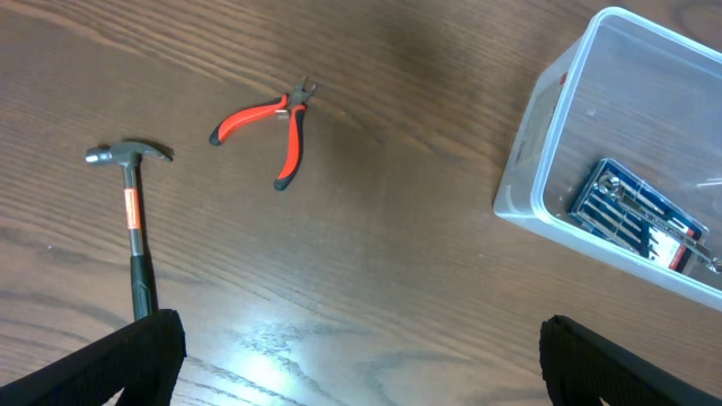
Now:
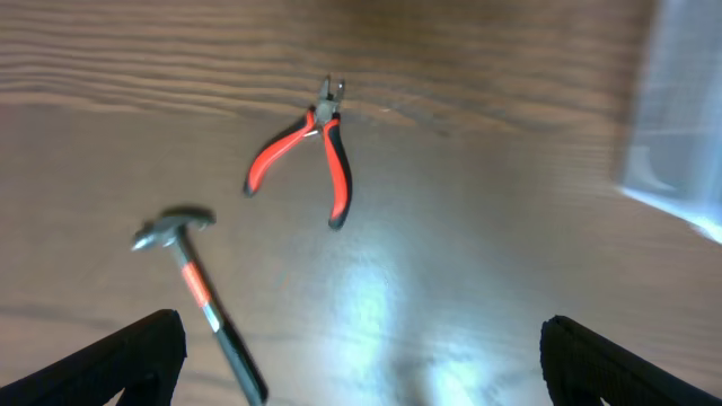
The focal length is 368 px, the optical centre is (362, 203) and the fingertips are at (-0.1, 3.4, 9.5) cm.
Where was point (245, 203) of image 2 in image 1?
[205, 152]
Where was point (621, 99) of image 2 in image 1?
[500, 151]
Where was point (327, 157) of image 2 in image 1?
[289, 131]
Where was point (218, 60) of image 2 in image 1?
[224, 39]
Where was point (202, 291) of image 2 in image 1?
[135, 216]
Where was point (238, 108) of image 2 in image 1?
[228, 78]
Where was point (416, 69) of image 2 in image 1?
[371, 92]
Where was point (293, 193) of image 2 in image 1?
[251, 154]
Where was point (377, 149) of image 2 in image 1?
[329, 140]
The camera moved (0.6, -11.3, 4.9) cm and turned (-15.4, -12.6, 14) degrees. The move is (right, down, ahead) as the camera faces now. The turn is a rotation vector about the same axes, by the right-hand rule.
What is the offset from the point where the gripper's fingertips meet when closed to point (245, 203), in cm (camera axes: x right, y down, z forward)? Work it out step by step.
Same point in image 1: (205, 152)
Lens distortion: small
Without the rotation = (205, 152) rotated by (15.4, 12.6, -14) degrees = (268, 84)
Disparity in y = 84 - 203 = -119 px
Pixels from centre = 84 - 203 = -119 px
Depth = (focal length * move down - pixels from centre * move ahead) / disparity = (368 * (-11.3) - (-119) * 4.9) / (-119) = (-4158.4 - (-583.1)) / (-119) = -3575.3 / (-119) = 30.0 cm
Right of the camera = (x - centre x) * depth / focal length = (245 - 362) * 30.0 / 368 = -9.5 cm
Down from the camera = (y - centre y) * depth / focal length = (203 - 203) * 30.0 / 368 = 0.0 cm
Offset = (right, down, depth) - fingertips = (-9.5, 0.0, 30.0) - (-0.1, 3.4, 9.5) = (-9.4, -3.4, 20.5) cm
If I closed now, would that point be between the fingertips? no
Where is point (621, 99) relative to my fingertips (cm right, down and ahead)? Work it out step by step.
Same point in image 1: (500, 151)
Lens distortion: small
Without the rotation = (500, 151) rotated by (15.4, 12.6, -14) degrees = (587, -21)
Disparity in y = -21 - 99 = -120 px
Pixels from centre = -21 - 203 = -224 px
Depth = (focal length * move down - pixels from centre * move ahead) / disparity = (368 * (-11.3) - (-224) * 4.9) / (-120) = (-4158.4 - (-1097.6)) / (-120) = -3060.8 / (-120) = 25.5 cm
Right of the camera: about 18.2 cm
Down from the camera: about -7.3 cm
Offset = (right, down, depth) - fingertips = (18.2, -7.3, 25.5) - (-0.1, 3.4, 9.5) = (18.3, -10.7, 16.0) cm
If I closed now, would that point be between the fingertips? no
